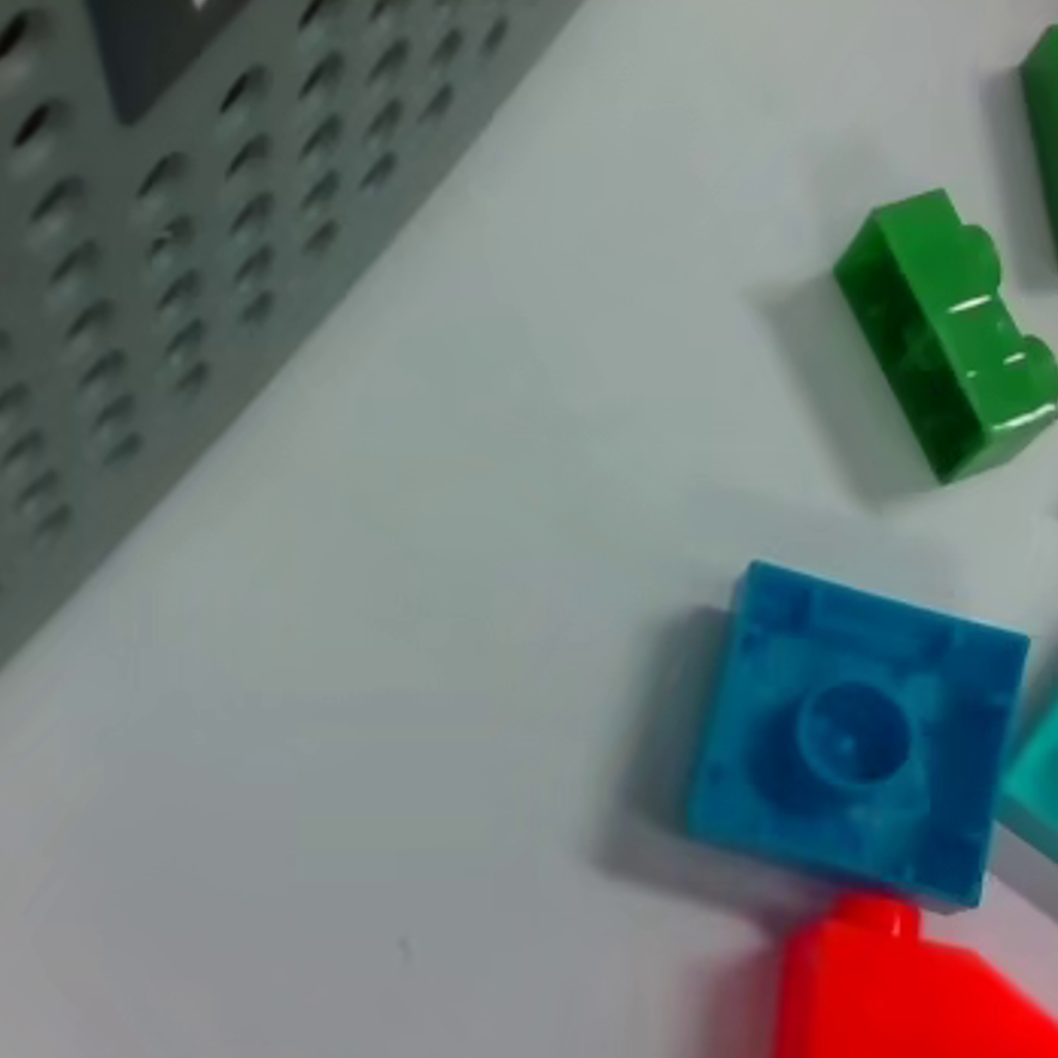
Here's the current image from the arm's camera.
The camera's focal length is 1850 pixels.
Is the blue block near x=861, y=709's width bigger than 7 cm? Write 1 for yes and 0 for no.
0
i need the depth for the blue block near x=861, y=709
around 20.3 cm
